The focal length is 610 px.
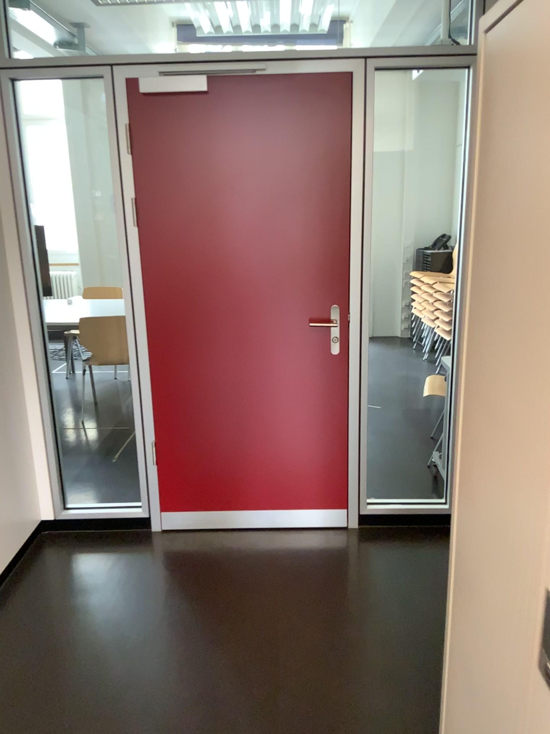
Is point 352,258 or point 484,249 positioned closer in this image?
point 484,249

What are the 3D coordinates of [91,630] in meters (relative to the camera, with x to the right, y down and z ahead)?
(-0.70, 1.04, 2.33)

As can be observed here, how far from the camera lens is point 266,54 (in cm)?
250

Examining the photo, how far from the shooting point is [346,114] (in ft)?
8.37

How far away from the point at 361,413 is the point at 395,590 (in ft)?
2.54

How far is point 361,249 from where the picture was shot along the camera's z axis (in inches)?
104

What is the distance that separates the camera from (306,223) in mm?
2672

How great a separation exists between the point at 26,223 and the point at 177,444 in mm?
1227

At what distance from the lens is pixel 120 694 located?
2029 millimetres

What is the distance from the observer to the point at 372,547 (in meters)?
2.87

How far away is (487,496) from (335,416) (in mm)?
1780

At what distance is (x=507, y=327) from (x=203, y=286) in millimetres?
1930

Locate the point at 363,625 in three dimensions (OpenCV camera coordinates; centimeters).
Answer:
(35, 102, 234)

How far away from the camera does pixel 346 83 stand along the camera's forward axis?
2516 mm

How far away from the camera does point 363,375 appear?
9.19 ft

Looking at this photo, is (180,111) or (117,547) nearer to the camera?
(180,111)

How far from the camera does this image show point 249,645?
7.38ft

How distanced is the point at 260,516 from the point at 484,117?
230 cm

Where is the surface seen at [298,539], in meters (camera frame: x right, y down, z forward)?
(0.12, 0.88, 2.95)

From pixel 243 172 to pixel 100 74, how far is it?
0.70m

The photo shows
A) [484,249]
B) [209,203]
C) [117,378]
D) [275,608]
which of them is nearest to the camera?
[484,249]

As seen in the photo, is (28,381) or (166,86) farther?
(28,381)

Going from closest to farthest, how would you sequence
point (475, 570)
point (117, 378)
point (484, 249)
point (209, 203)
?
point (484, 249) < point (475, 570) < point (209, 203) < point (117, 378)
